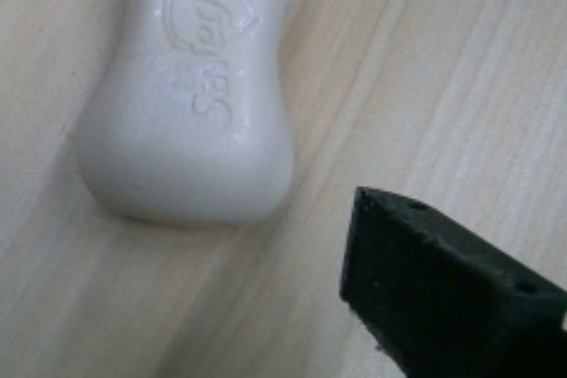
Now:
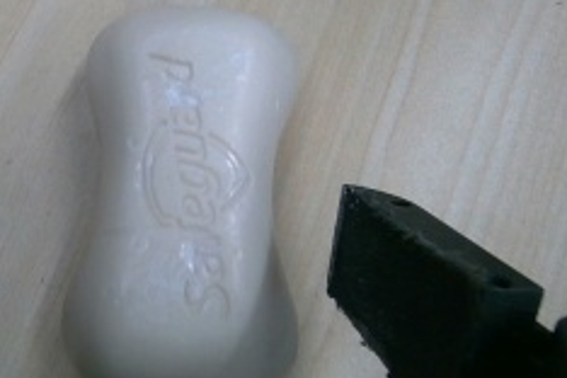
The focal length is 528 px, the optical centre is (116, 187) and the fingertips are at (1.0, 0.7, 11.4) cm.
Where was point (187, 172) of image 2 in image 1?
[203, 8]
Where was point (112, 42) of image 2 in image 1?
out of view
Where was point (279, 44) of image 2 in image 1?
out of view
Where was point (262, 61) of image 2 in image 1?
out of view
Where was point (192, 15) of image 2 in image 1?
out of view
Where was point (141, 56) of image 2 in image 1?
out of view
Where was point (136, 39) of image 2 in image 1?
out of view
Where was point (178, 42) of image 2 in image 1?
out of view
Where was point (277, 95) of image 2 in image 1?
out of view
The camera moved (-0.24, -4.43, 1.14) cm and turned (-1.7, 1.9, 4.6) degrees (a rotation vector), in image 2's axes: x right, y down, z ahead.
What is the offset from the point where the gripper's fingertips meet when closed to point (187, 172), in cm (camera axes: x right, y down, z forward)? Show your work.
In image 1: (203, 8)
Lens distortion: small
Corrected for the turn = (203, 8) rotated by (1.7, -1.9, -4.6) degrees = (171, -15)
Disparity in y = -15 − 172 = -187 px
Pixels from centre = -15 − 187 = -202 px
Depth = (focal length × move down − pixels from centre × move ahead) / disparity = (528 × (-4.43) − (-202) × 1.14) / (-187) = (-2339.04 − (-230.28)) / (-187) = -2108.76 / (-187) = 11.3 cm
Right of the camera = (x − centre x) × depth / focal length = (187 − 116) × 11.3 / 528 = 1.5 cm
Down from the camera = (y − centre y) × depth / focal length = (172 − 187) × 11.3 / 528 = -0.3 cm
Offset = (right, down, depth) − fingertips = (1.5, -0.3, 11.3) − (1.0, 0.7, 11.4) = (0.5, -1.0, -0.1) cm
Between the fingers? maybe
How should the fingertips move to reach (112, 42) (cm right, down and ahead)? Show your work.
In image 1: out of view, so can't triangulate
Depth ≈ 12.5 cm
Right of the camera = (x − centre x) × depth / focal length = (112 − 116) × 12.5 / 528 = -0.1 cm
Down from the camera = (y − centre y) × depth / focal length = (42 − 187) × 12.5 / 528 = -3.4 cm
Offset = (right, down, depth) − fingertips = (-0.1, -3.4, 12.5) − (1.0, 0.7, 11.4) = (-1.1, -4.1, 1.1) cm
Between the fingers? no
